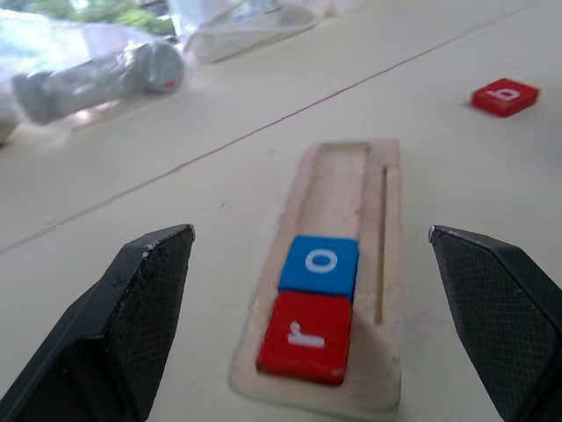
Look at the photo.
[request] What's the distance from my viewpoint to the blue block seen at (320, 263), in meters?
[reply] Estimated at 0.160 metres.
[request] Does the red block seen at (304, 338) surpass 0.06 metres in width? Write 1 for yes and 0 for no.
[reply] 0
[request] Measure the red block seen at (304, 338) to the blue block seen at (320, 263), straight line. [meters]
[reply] Straight line: 0.038 metres.
